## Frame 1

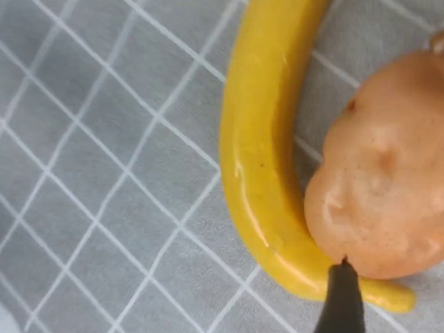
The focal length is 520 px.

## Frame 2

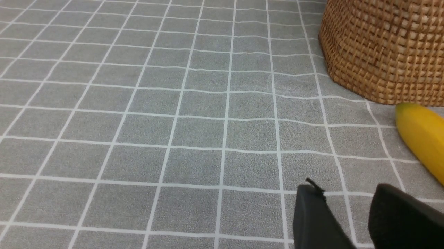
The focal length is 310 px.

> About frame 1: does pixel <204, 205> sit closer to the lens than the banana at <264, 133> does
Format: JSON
{"estimate": false}
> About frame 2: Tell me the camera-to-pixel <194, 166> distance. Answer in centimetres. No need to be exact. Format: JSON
{"estimate_cm": 26}
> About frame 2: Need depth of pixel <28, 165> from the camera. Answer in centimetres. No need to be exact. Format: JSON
{"estimate_cm": 26}
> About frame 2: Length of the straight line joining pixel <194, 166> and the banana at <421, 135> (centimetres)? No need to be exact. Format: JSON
{"estimate_cm": 19}
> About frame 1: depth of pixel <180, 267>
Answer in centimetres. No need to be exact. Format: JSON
{"estimate_cm": 30}
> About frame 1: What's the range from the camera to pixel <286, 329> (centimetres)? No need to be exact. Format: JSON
{"estimate_cm": 27}
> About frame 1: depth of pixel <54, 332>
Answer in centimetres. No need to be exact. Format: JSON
{"estimate_cm": 35}
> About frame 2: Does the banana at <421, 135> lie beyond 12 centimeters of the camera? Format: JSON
{"estimate": true}
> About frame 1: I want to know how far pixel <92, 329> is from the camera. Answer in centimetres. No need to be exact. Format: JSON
{"estimate_cm": 33}
